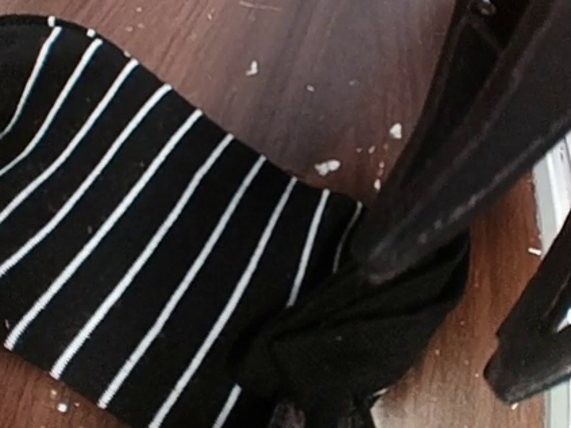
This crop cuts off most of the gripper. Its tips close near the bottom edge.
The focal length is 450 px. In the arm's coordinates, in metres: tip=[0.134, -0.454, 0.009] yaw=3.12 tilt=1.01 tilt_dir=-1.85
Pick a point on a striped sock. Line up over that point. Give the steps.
Striped sock: pixel (91, 222)
Spot straight below the gripper: (321, 416)
Gap right in the image ~ -0.057 m
Gap up in the image ~ 0.038 m
Image right, in the arm's axes = (cos(yaw), sin(yaw)) = (cos(3.12), sin(3.12)) = (-1.000, 0.022)
Image up, in the arm's axes = (-sin(yaw), cos(yaw)) = (-0.022, -1.000)
Move = gap right * image right + gap up * image up = -0.057 * (-1.000, 0.022) + 0.038 * (-0.022, -1.000) = (0.056, -0.039) m
Goal = tip + move = (0.134, -0.454) + (0.056, -0.039) = (0.190, -0.493) m
Distance to move = sqrt(0.056**2 + (-0.039)**2) = 0.068 m
Lined up to begin with (within 0.02 m)? 0.068 >= 0.02, so no
